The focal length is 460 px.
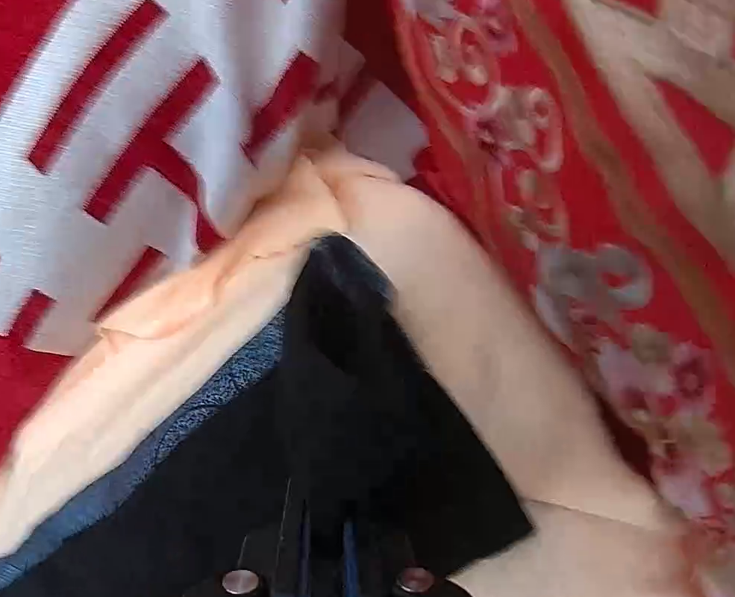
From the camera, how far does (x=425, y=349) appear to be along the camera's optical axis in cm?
17.1

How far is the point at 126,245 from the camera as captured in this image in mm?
233

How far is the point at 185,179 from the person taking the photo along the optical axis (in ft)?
0.723

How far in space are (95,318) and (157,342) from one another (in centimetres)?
5.3

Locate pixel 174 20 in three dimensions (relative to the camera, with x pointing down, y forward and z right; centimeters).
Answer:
(-13.2, 16.8, -8.2)

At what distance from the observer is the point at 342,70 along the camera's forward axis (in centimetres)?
21.8

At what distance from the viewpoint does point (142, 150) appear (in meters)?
0.203

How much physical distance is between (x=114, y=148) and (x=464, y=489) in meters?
0.218

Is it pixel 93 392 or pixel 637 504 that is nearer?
pixel 637 504

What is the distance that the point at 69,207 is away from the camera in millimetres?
203

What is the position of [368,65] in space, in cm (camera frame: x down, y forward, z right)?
(-12.8, 22.7, 0.4)

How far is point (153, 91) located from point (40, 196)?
8.1 cm

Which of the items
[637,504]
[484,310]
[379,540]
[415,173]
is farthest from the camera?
[415,173]

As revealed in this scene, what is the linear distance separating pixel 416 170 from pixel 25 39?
206 millimetres

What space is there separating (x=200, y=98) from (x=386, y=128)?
0.097 meters

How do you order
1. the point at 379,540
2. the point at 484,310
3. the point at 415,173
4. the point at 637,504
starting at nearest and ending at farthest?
the point at 379,540 → the point at 637,504 → the point at 484,310 → the point at 415,173

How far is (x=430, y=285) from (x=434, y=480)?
0.077m

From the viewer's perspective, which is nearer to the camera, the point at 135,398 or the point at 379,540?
the point at 379,540

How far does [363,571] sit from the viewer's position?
0.255 feet

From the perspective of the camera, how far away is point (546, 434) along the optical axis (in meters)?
0.143

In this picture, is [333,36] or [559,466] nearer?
[559,466]

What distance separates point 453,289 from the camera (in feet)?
0.584

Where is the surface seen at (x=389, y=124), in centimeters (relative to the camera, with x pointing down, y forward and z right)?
(-9.5, 23.5, 1.3)
